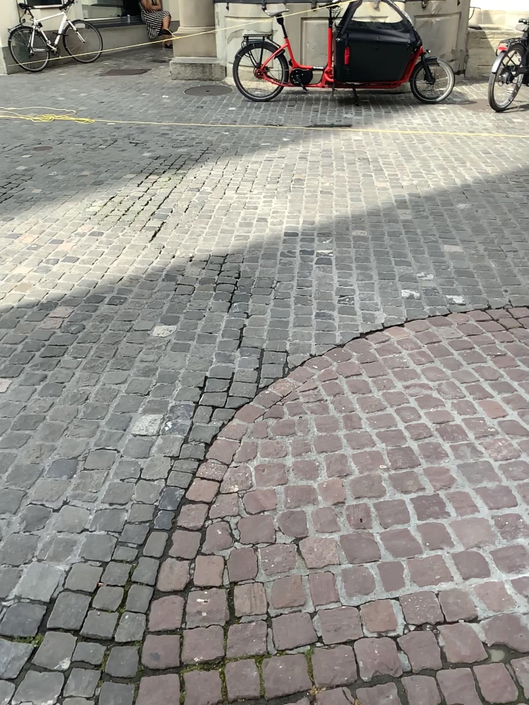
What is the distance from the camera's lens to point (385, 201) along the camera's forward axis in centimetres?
430

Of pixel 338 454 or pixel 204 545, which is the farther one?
pixel 338 454

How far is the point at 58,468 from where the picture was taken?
2.01m

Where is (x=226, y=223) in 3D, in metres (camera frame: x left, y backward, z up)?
(0.25, -3.95, 0.82)

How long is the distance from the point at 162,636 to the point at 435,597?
2.36 ft

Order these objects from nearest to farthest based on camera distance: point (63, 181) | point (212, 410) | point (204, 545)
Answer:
1. point (204, 545)
2. point (212, 410)
3. point (63, 181)

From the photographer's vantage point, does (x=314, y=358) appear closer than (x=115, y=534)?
No

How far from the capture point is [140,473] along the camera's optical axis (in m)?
1.99

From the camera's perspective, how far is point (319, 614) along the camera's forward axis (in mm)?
1526

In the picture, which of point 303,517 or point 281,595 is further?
point 303,517

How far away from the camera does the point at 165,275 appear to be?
3301 mm

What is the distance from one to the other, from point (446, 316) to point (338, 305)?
0.53 metres

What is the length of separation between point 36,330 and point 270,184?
2.47m

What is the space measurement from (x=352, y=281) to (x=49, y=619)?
225cm

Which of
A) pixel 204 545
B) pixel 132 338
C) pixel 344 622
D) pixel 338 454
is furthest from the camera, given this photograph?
pixel 132 338

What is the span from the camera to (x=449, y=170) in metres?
4.96

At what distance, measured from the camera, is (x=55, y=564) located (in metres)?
1.68

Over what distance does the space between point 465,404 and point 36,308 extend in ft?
6.96

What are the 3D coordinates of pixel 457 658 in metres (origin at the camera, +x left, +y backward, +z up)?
(-0.47, -1.41, -0.76)

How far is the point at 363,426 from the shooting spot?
2.16 m

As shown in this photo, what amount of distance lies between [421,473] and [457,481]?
0.37ft

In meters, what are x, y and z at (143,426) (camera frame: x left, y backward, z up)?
(0.45, -2.20, -0.31)

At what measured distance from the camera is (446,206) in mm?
4207
